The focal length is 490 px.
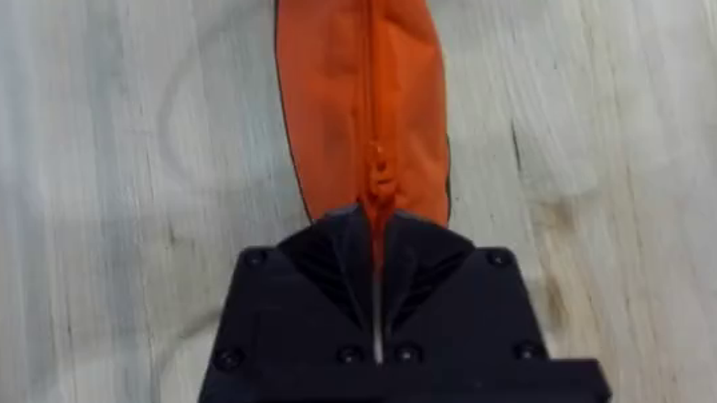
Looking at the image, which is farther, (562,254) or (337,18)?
(562,254)

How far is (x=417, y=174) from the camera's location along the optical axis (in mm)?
217

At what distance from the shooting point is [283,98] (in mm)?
257

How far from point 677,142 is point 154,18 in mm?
329

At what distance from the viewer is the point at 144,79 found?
0.295 metres

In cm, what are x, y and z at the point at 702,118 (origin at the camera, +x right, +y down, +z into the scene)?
(21.4, -5.2, 29.5)

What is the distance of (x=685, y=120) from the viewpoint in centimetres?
29.4

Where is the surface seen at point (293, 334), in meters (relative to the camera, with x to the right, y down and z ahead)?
(-0.015, 0.031, 0.117)

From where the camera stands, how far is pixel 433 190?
0.732 ft

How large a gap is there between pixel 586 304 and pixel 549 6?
0.608ft

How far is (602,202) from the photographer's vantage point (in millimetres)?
290

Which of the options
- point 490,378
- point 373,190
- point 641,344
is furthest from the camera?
point 641,344

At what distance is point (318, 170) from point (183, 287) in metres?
0.116

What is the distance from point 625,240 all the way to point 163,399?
0.927ft

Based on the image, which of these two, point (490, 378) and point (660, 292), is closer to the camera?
point (490, 378)

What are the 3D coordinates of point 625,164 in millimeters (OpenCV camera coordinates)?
(163, -22, 292)

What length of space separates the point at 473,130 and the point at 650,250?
12.8 cm

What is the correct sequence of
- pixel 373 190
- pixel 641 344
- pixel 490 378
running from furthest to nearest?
1. pixel 641 344
2. pixel 373 190
3. pixel 490 378

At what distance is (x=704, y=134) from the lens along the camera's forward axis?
294 mm

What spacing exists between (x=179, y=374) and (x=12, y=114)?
18.2 cm

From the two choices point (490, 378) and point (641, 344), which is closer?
point (490, 378)

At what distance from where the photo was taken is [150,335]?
28.3 cm

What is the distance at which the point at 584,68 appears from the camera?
0.297 metres
